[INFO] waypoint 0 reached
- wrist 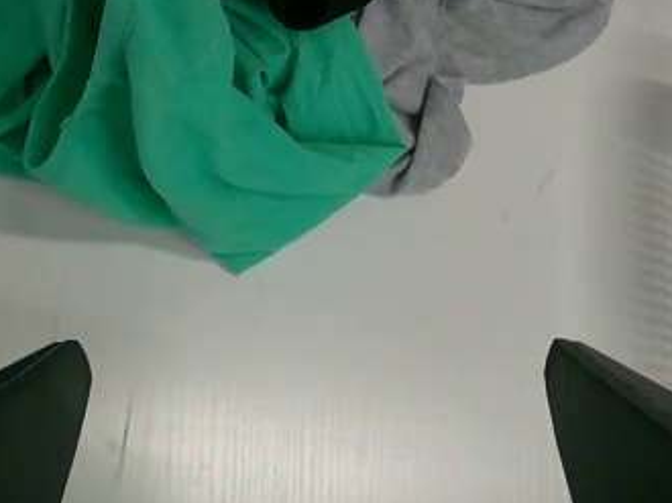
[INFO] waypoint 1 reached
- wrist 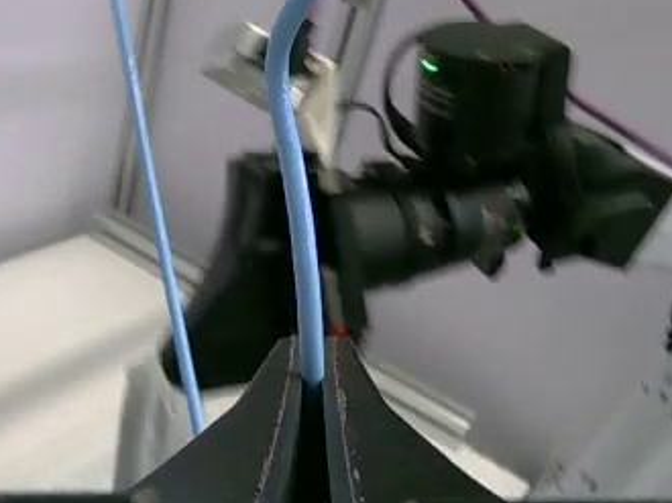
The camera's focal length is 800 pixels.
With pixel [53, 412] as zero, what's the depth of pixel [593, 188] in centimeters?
Roughly -42.3 centimeters.

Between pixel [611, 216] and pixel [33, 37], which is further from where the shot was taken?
Pixel [33, 37].

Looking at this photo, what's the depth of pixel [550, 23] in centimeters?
Roughly 80.1 centimeters.

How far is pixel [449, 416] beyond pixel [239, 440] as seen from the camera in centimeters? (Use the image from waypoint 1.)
Roughly 87.2 centimeters.

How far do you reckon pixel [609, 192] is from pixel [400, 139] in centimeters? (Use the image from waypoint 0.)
Roughly 17.6 centimeters.

